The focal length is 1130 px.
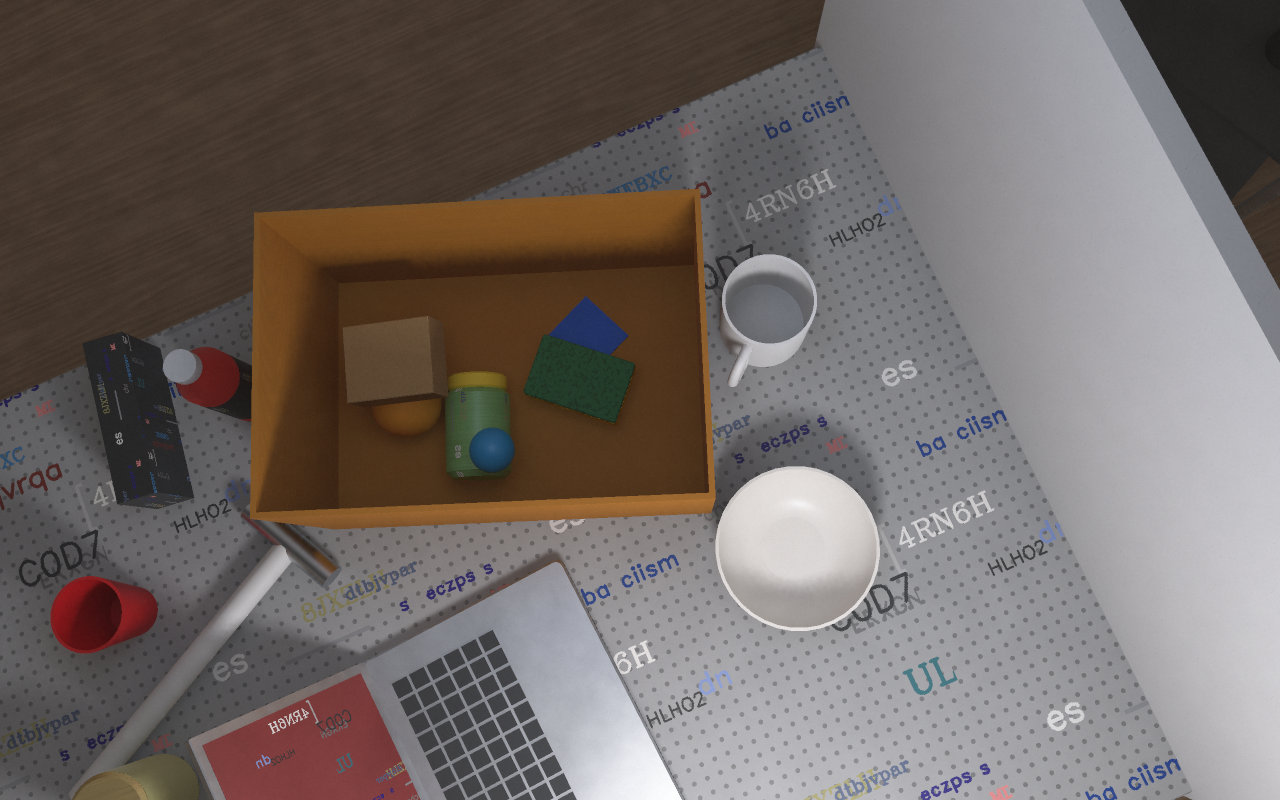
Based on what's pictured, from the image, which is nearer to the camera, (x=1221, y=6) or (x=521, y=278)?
(x=521, y=278)

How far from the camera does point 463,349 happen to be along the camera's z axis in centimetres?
115.6

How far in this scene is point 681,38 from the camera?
189.3 centimetres

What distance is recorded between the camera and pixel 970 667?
1087 millimetres

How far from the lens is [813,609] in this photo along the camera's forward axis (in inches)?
42.62

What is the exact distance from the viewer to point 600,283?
45.66 inches

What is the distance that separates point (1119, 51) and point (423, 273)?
703 mm

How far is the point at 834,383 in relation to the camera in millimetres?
1136

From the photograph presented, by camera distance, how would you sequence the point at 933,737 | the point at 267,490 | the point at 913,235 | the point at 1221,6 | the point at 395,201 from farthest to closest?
the point at 395,201
the point at 1221,6
the point at 913,235
the point at 933,737
the point at 267,490

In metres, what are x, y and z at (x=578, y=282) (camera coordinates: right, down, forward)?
(-0.063, -0.121, 1.161)

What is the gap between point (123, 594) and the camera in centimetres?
105.5

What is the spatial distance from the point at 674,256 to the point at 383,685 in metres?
0.51

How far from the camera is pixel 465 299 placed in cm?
116.4

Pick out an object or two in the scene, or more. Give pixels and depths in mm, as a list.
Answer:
- box (395, 362): 1041 mm
- ball (492, 450): 1035 mm

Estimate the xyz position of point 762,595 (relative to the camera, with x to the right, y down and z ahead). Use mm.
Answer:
(119, 190, 1092)

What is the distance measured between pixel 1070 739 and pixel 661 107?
3.940ft

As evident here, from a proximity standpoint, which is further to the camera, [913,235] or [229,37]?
[229,37]

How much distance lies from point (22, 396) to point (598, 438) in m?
0.60
